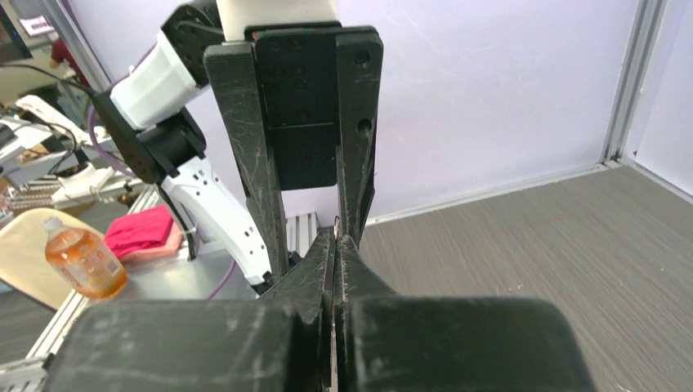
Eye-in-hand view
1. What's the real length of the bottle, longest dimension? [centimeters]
About 20.2cm.
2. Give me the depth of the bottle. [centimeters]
Looks like 69.5cm.
